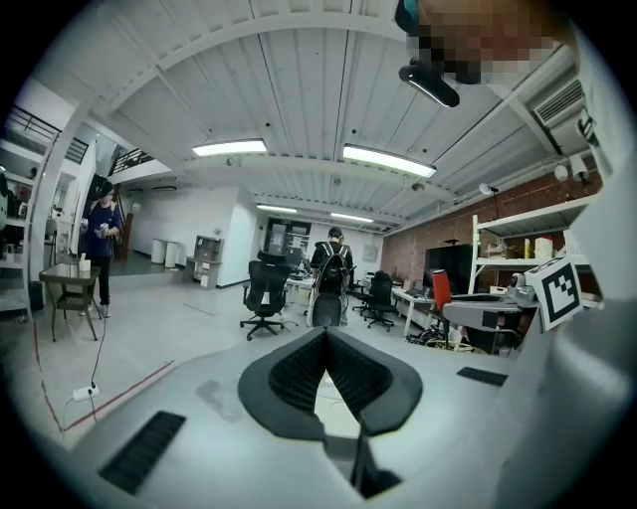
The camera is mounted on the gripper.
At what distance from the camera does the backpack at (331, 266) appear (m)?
Approximately 1.59 m.

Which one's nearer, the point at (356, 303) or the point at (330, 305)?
The point at (330, 305).

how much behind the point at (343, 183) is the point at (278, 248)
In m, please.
Approximately 1.80 m.

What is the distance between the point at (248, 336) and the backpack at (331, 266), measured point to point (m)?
Approximately 1.36 m.

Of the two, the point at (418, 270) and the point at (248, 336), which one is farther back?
The point at (418, 270).

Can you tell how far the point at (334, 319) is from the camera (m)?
Approximately 1.50 m.

